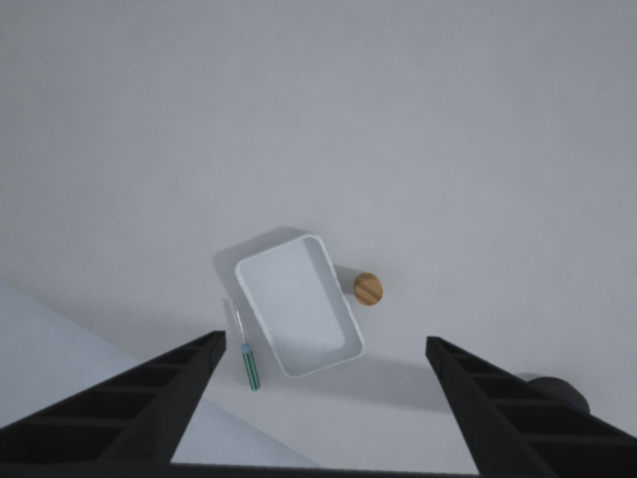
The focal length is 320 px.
[request] if the hand moves 20 centimetres straight ahead, does it still fall short of the tray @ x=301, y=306
Yes or no?
[reply] yes
[request] In the gripper frame, how far must I translate up or down so I'm aligned with the screwdriver? In centimetres, please.
[reply] 15.7 down
[request] How far is the cylinder displaced sideways from the gripper fingers? In centimetres, please.
[reply] 4.6 right
[request] Which is nearer to the fingers' tips: pixel x=439, y=240 or pixel x=112, y=75?
[reply] pixel x=439, y=240
[request] how far forward along the gripper's pointing direction is pixel x=348, y=35 relative to the finger tips
In centimetres, please. Leave out the unit.
[reply] 23.8
[request] In which direction and by how much should the end effector translate sideways to align with the screwdriver? In centimetres, please.
[reply] 9.7 left
[request] In the eye-in-hand camera, how far vertically is pixel x=348, y=35 from the gripper's approach line? In centimetres, please.
[reply] 20.1 up
[request] Exercise: find the lateral displacement from the fingertips to the tray. In centimetres, please.
[reply] 3.1 left
